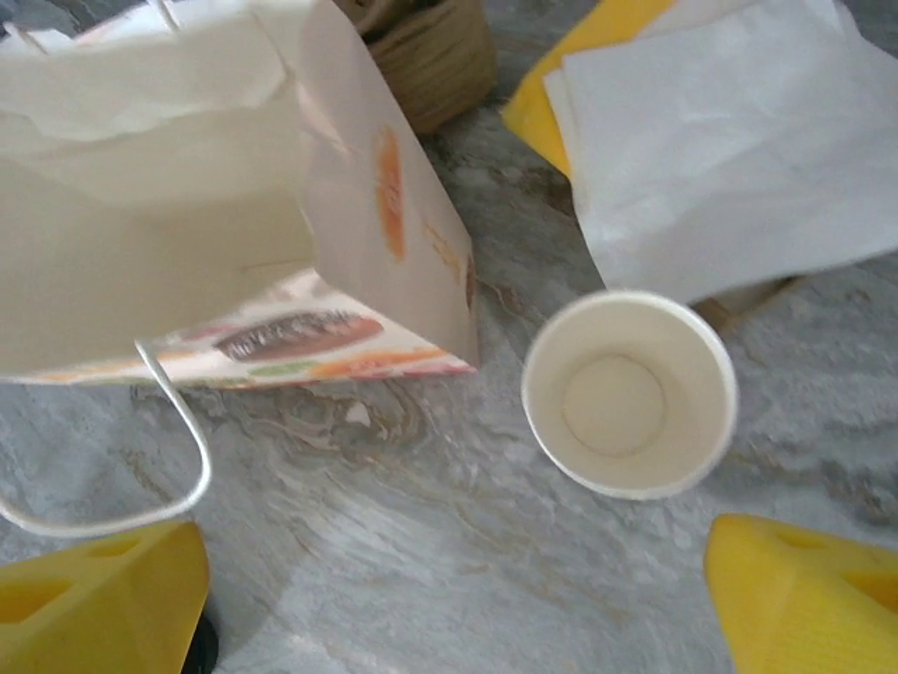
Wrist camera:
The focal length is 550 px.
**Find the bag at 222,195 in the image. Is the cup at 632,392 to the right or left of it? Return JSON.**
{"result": "right"}

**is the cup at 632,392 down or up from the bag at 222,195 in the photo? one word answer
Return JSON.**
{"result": "down"}

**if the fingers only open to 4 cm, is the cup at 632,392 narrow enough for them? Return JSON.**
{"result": false}

